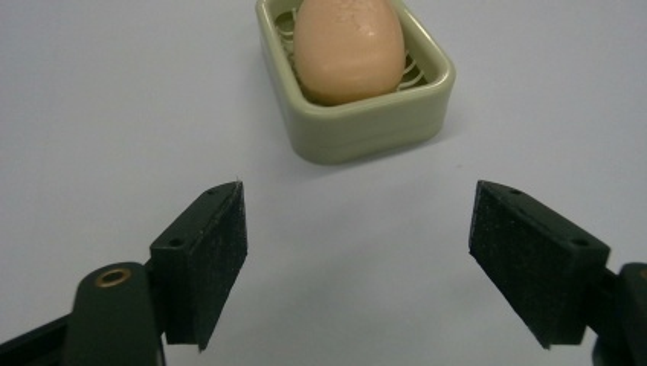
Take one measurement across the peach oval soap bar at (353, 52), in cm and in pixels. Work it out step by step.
True size ~ 5.4 cm
Endpoints: (295, 52), (403, 52)
Apparent size = 403 - 295 = 108 px
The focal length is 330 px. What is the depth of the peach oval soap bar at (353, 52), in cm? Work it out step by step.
Depth = focal length * true size / apparent size = 330 * 5.4 / 108 = 16.5 cm
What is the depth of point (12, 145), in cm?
18.8
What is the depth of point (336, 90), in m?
0.16
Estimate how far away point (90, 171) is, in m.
0.17
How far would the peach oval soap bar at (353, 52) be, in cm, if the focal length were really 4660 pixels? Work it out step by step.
Depth = focal length * true size / apparent size = 4660 * 5.4 / 108 = 233.0 cm
